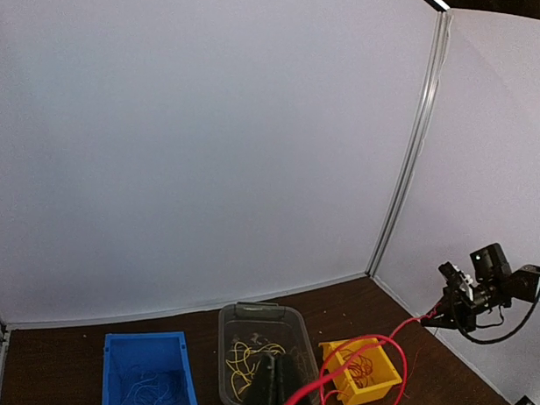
depth of point column 289, row 201
Measure in m. Format: JSON
=> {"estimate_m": 0.742}
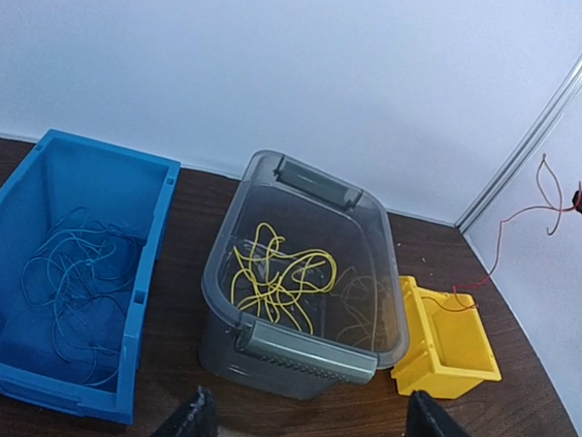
depth of point column 230, row 436
Measure in m. Format: JSON
=> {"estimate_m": 0.268}
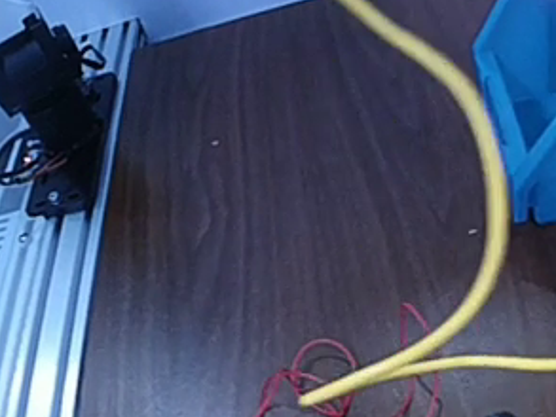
depth of point column 315, row 361
Measure in m. Format: JSON
=> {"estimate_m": 0.406}
